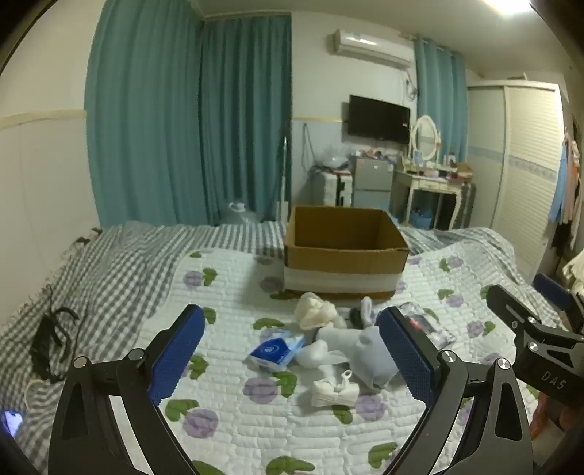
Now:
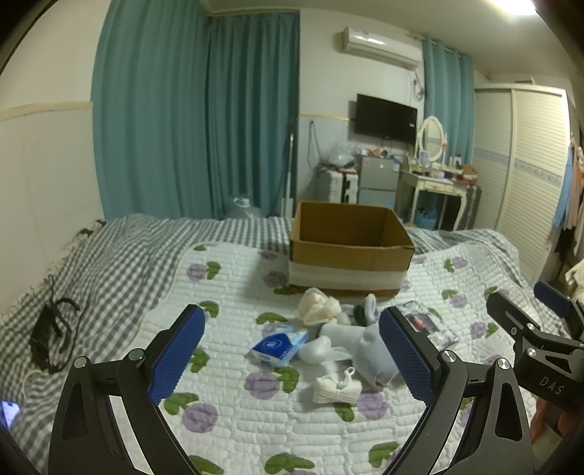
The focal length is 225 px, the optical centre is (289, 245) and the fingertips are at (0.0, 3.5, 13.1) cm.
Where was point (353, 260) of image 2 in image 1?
[348, 264]
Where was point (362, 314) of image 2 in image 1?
[358, 317]
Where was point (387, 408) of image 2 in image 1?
[386, 409]
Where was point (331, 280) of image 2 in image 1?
[327, 284]
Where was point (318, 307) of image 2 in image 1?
[314, 312]
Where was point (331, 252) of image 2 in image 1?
[326, 257]
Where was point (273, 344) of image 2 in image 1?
[270, 349]
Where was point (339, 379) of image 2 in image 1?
[336, 382]
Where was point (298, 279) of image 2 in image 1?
[294, 284]
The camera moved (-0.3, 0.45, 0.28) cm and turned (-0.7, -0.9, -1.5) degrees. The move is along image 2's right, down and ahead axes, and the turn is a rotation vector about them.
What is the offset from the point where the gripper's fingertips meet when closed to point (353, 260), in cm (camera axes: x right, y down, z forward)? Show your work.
Match in image 1: (348, 264)
Lens distortion: small
Without the rotation = (348, 264) rotated by (0.7, 0.9, 1.5) degrees = (351, 263)
Shift in y = 263 - 260 = 3 px, too small to triangulate
Depth by eye ≈ 35.4 cm
Right of the camera ≈ 10.3 cm
Down from the camera ≈ 2.4 cm
From the fingertips = (right, down, depth) - fingertips = (10.3, 2.4, 35.4) - (0.0, 3.5, 13.1) = (10.3, -1.1, 22.3) cm
If I closed now, would that point be between the fingertips? no
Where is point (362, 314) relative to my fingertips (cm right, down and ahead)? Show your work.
Match in image 1: (358, 317)
Lens distortion: small
Without the rotation = (358, 317) rotated by (0.7, 0.9, 1.5) degrees = (360, 316)
Shift in x = 360 - 362 = -2 px, too small to triangulate
Depth by eye ≈ 34.2 cm
Right of the camera ≈ 11.8 cm
Down from the camera ≈ 11.1 cm
From the fingertips = (right, down, depth) - fingertips = (11.8, 11.1, 34.2) - (0.0, 3.5, 13.1) = (11.8, 7.6, 21.1) cm
If I closed now, would that point be between the fingertips? no
